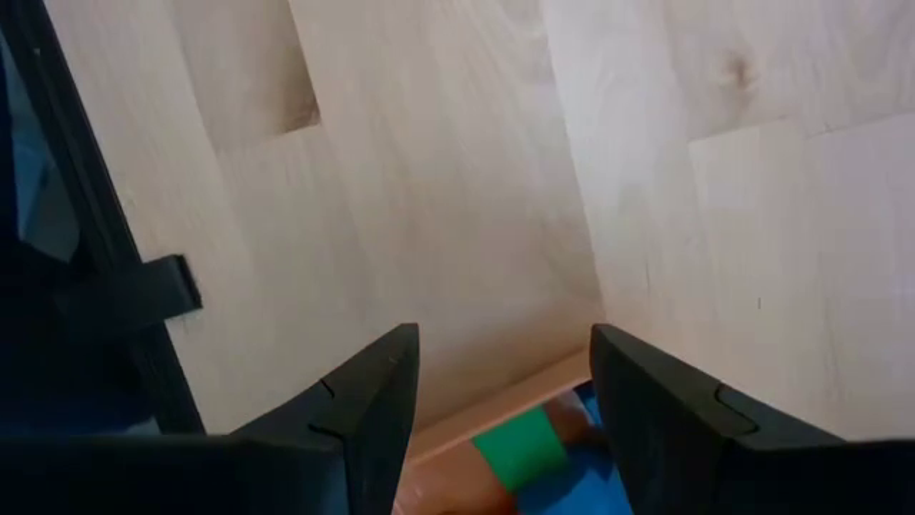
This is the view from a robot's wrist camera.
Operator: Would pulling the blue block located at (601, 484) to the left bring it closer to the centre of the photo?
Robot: yes
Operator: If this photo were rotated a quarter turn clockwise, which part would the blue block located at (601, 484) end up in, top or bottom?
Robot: bottom
